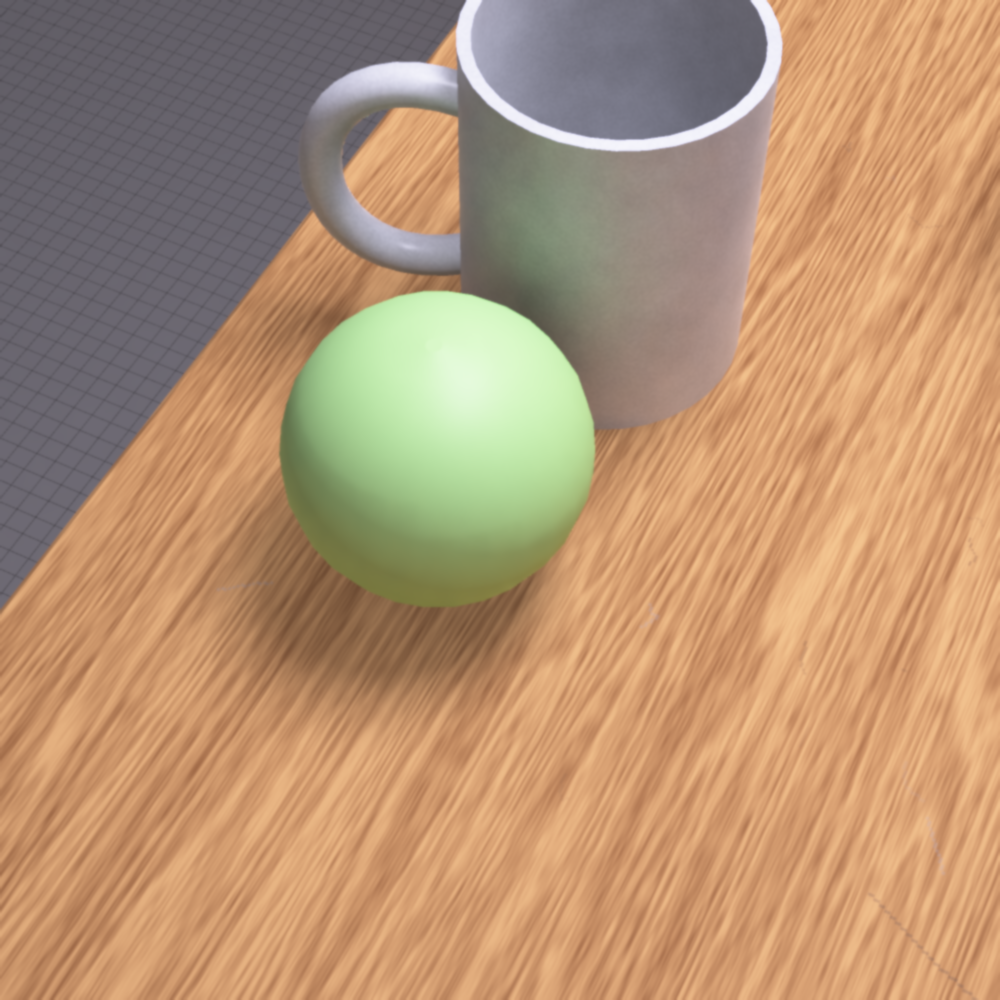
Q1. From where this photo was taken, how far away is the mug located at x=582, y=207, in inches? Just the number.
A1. 16.1

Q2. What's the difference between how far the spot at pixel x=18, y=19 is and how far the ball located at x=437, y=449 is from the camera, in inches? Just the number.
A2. 58.4

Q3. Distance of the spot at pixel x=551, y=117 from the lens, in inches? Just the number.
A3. 18.5

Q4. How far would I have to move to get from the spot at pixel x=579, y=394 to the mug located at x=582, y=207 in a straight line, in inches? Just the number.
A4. 1.5

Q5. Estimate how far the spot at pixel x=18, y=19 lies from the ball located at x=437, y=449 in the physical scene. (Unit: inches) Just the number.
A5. 63.5

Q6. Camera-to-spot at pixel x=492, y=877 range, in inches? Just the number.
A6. 15.6

